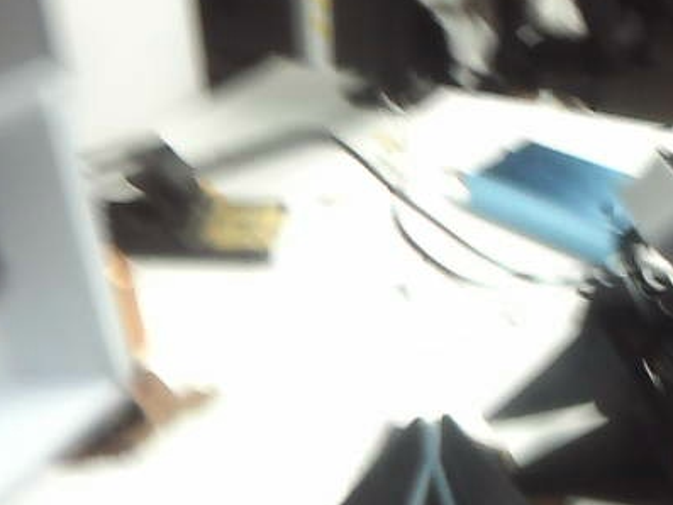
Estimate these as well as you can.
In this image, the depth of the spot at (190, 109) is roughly 82 centimeters.
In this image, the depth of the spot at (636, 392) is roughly 30 centimeters.
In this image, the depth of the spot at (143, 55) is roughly 74 centimeters.
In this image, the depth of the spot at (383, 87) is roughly 86 centimeters.
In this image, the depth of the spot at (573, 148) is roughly 73 centimeters.
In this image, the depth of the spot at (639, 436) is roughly 29 centimeters.
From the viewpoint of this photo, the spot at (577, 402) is 34 centimeters away.
